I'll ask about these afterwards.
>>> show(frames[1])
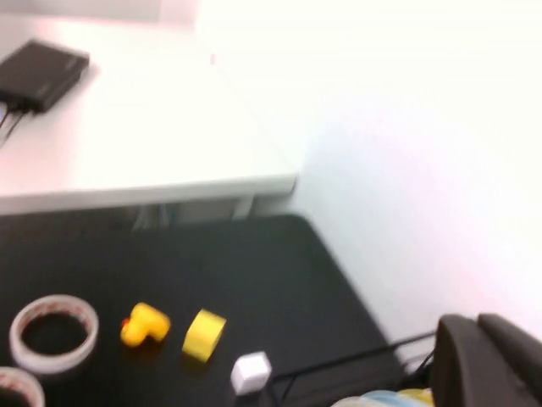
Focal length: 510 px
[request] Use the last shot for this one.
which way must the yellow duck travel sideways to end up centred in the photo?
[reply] Right.
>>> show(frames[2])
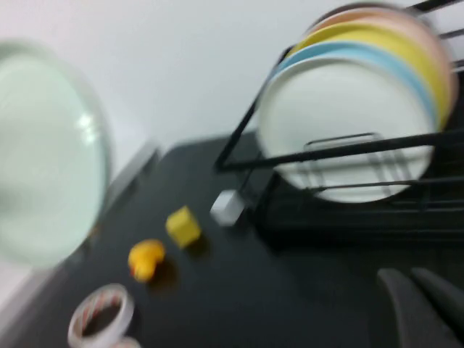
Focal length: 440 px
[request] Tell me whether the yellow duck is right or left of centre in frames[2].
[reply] Left.
